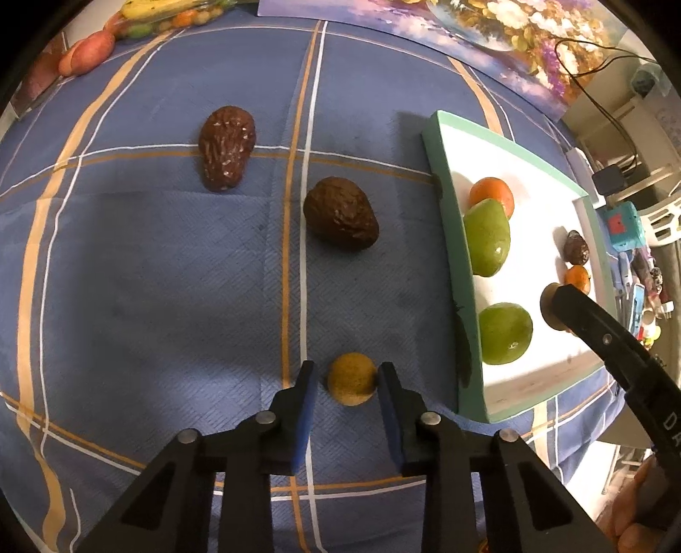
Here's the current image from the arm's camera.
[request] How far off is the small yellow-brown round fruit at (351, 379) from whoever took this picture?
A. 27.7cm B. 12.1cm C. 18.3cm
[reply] B. 12.1cm
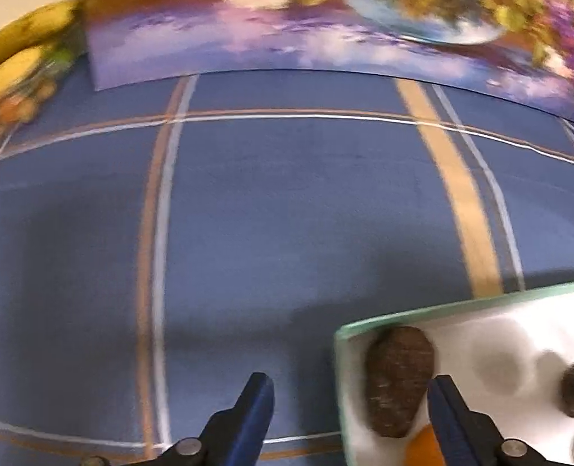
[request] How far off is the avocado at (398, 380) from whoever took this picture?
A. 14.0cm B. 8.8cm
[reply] A. 14.0cm
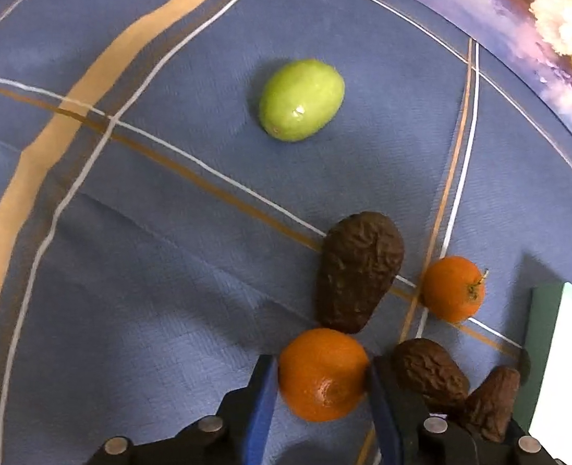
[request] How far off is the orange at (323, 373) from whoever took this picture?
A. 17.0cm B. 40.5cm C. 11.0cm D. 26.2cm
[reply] C. 11.0cm
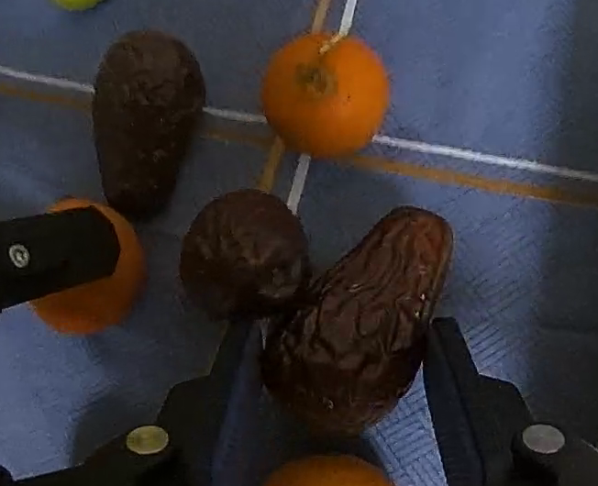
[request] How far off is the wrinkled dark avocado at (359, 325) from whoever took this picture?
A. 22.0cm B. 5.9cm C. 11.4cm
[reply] C. 11.4cm
